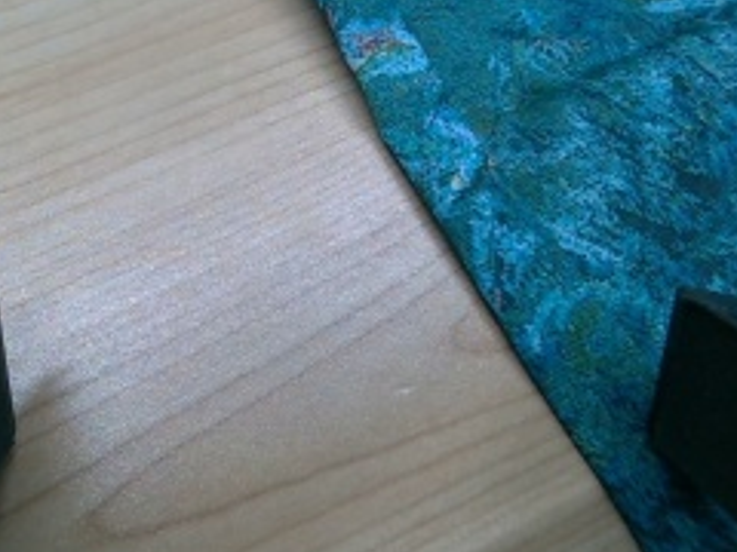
Pixel (x=78, y=516) is it farther from camera than pixel (x=425, y=19)? Answer: Nope.
Pixel (x=692, y=360) is it farther from camera than pixel (x=456, y=182)? Answer: Nope.
Pixel (x=109, y=421) is it farther from camera than pixel (x=609, y=65)? Answer: Nope.
How much distance separates the camera from pixel (x=449, y=492)? (Unit: inches) A rough figure will do. Number only. Answer: 4
